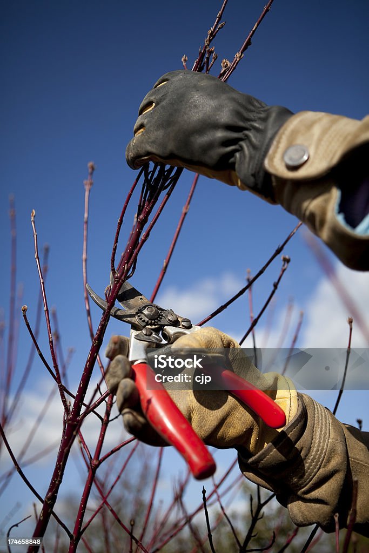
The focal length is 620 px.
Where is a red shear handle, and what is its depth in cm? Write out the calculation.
Location: (172, 422)
Endpoints: (132, 366), (208, 476)
Apparent size = sqrt((208 - 132)**2 + (476 - 366)**2) = 134 px
True size ~ 10.9 cm
Depth = focal length * true size / apparent size = 620 * 10.9 / 134 = 50.4 cm
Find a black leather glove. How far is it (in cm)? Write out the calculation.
Location: (206, 130)
Endpoints: (139, 112), (269, 146)
Apparent size = sqrt((269 - 139)**2 + (146 - 112)**2) = 134 px
True size ~ 12.3 cm
Depth = focal length * true size / apparent size = 620 * 12.3 / 134 = 56.9 cm
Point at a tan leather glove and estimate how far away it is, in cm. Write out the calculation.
Location: (203, 403)
Endpoints: (107, 380), (295, 413)
Apparent size = sqrt((295 - 107)**2 + (413 - 380)**2) = 191 px
True size ~ 18.6 cm
Depth = focal length * true size / apparent size = 620 * 18.6 / 191 = 60.4 cm
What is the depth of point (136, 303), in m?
0.66
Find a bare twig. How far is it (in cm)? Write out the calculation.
Location: (46, 316)
Endpoints: (33, 209), (64, 411)
Apparent size = sqrt((64 - 33)**2 + (411 - 209)**2) = 204 px
True size ~ 22.9 cm
Depth = focal length * true size / apparent size = 620 * 22.9 / 204 = 69.6 cm
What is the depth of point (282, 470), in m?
0.63
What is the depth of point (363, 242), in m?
0.50
